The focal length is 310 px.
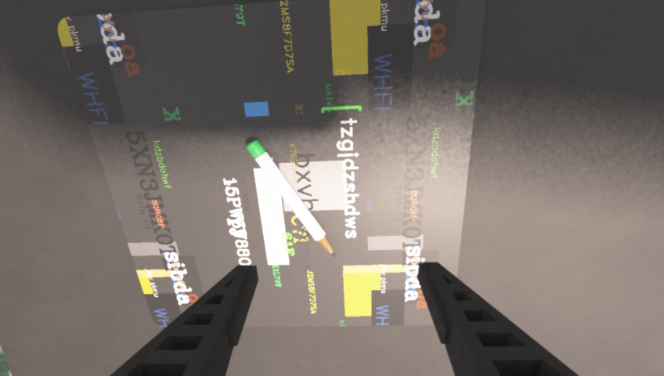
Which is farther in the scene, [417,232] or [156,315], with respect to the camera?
[156,315]

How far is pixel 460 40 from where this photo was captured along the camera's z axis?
0.631ft

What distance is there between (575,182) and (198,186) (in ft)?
0.91

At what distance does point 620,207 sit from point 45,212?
445 mm

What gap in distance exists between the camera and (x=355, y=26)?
19.2cm

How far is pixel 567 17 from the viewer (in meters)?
0.19

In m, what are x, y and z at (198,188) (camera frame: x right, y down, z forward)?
(-0.102, 0.000, 0.236)

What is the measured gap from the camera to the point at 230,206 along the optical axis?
9.45 inches

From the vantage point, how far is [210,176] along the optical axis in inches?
9.14

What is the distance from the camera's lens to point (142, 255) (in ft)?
0.85

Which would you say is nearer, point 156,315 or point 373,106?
point 373,106

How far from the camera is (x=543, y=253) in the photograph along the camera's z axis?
0.802 feet

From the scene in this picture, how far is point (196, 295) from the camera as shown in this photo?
0.895ft

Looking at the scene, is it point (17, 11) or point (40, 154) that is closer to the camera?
point (17, 11)

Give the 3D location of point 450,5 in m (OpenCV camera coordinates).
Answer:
(0.071, -0.110, 0.186)

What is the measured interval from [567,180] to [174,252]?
30.8 cm

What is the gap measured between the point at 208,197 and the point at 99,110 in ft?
0.31
